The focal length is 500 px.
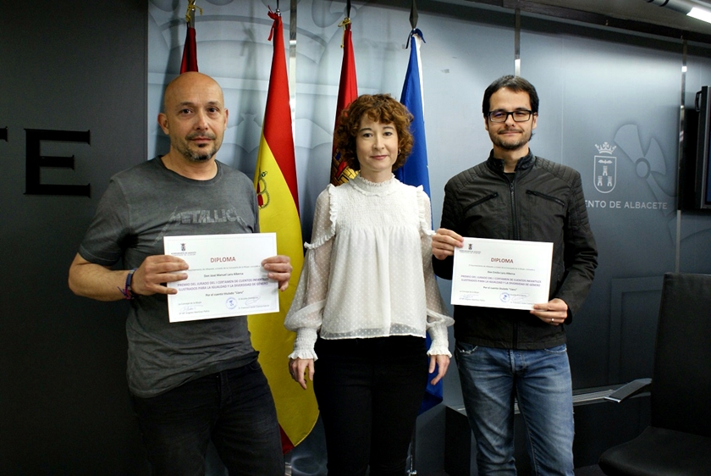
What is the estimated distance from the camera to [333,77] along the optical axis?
2.58 metres

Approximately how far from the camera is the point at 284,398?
7.59 feet

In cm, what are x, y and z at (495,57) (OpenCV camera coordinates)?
(82, -106, 290)

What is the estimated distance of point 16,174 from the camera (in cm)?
210

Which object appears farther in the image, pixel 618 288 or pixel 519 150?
pixel 618 288

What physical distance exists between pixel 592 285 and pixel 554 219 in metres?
1.74

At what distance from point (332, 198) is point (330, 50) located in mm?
1228

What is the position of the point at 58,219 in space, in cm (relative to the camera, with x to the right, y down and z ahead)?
(-128, -8, 215)

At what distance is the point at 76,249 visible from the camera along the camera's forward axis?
216 cm

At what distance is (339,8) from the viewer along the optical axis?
258 centimetres

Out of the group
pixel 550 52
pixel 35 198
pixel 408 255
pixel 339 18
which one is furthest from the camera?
pixel 550 52

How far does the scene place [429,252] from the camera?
1.73m

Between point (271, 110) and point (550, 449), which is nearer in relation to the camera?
point (550, 449)

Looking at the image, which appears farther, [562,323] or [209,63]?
[209,63]

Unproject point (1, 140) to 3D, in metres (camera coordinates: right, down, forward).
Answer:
(-1.49, -0.41, 2.08)

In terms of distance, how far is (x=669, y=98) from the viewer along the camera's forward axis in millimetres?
3387

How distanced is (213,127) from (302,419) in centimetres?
145

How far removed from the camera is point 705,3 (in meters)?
2.79

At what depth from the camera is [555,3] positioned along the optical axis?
3049 mm

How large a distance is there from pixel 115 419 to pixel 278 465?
106 cm

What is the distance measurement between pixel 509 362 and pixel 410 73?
1524 mm

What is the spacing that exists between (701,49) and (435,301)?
3.13 metres

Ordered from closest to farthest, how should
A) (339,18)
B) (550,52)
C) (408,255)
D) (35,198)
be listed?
(408,255)
(35,198)
(339,18)
(550,52)
